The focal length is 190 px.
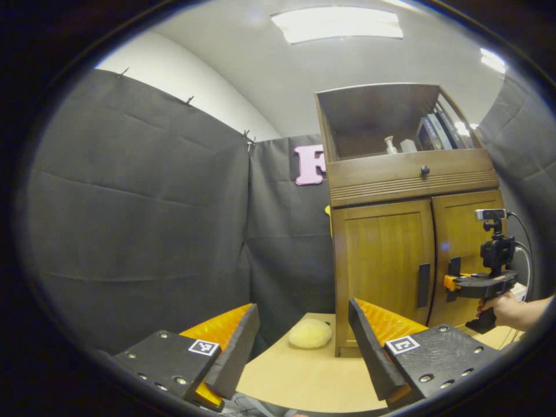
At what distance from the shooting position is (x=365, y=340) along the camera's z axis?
71mm

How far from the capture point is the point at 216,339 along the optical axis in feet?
0.254

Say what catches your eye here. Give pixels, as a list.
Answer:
- pale fluffy ball [310,334]
- knob [424,171]
- table [301,376]
- wooden shoe cabinet [394,243]

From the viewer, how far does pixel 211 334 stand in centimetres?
8.2

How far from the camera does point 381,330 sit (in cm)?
7.3

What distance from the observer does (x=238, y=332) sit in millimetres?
88

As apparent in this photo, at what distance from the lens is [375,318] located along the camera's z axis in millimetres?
89
